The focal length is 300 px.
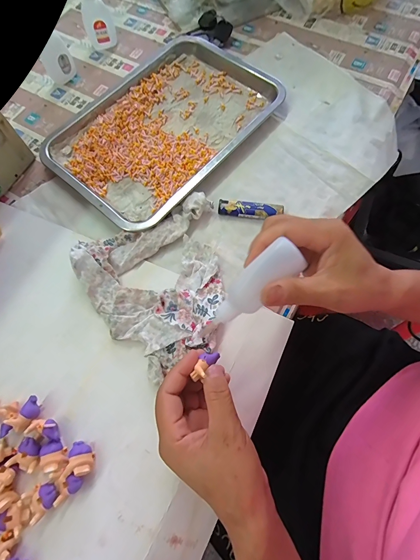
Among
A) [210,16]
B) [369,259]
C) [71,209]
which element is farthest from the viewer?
[210,16]

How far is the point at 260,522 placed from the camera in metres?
0.21

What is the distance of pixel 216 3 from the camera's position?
49.5cm

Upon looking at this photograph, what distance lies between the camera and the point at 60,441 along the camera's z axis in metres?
0.28

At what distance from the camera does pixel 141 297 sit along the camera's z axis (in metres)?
0.34

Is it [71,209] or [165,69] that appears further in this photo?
[165,69]

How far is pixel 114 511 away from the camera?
0.27 meters

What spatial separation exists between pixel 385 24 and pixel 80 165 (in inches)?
21.12

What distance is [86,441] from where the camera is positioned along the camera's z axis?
0.953 feet

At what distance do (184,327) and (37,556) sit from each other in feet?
0.77

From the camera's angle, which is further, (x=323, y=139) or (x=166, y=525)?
(x=323, y=139)

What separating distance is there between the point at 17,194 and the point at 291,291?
15.27 inches

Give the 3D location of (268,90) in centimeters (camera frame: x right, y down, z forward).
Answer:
(8.6, -27.7, 43.1)

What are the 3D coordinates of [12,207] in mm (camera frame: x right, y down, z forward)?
(-258, -94, 386)

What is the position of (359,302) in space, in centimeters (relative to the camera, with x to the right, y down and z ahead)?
(11.8, 1.7, 23.2)

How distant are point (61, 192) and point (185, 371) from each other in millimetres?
299

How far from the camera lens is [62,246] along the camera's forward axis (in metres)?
0.37

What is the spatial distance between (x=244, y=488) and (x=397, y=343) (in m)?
0.30

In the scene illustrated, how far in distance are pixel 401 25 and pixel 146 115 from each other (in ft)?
1.43

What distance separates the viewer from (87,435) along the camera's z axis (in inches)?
11.54

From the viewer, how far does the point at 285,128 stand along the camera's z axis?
0.42 metres

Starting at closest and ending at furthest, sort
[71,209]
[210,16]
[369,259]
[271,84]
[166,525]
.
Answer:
[369,259]
[166,525]
[71,209]
[271,84]
[210,16]

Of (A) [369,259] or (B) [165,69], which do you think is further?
(B) [165,69]
